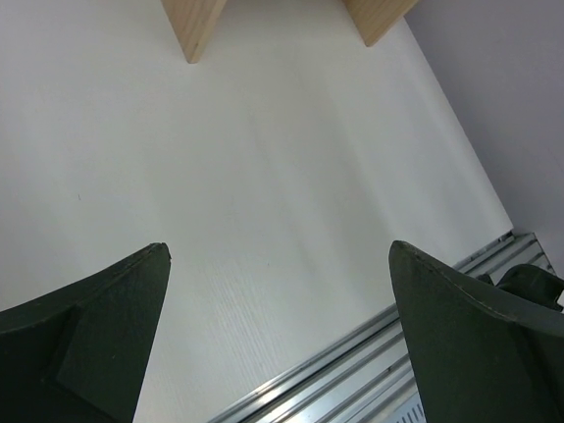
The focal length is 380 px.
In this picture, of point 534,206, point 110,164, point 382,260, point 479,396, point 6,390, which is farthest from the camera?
point 534,206

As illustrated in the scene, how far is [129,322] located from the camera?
0.364 ft

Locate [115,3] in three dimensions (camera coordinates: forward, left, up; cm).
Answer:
(51.1, 22.9, 28.6)

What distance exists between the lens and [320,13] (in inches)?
27.96

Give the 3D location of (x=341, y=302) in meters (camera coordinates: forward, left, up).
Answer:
(0.536, -0.083, -0.126)

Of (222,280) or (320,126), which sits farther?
(320,126)

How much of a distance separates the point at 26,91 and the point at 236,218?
283 mm

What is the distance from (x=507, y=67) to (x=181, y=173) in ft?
2.226

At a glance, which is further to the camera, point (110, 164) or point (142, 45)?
point (142, 45)

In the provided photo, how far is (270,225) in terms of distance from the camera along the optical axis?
1.704ft

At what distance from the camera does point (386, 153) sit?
0.675 metres

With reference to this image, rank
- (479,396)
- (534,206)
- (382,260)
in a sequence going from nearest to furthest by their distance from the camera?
(479,396), (382,260), (534,206)

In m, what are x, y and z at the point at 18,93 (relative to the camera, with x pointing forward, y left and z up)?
(0.417, 0.296, 0.132)

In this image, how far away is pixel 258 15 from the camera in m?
0.632

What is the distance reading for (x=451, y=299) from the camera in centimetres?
9.6

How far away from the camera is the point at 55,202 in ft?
1.322

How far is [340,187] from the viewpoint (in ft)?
1.966

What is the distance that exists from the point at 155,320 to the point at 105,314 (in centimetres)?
4.1

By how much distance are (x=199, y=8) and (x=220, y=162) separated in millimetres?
195

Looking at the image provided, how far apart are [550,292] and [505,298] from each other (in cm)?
52.4

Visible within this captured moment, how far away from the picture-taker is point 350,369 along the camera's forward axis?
51.2 cm

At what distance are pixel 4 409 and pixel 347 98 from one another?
67.0 centimetres

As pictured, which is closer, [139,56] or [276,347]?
[276,347]
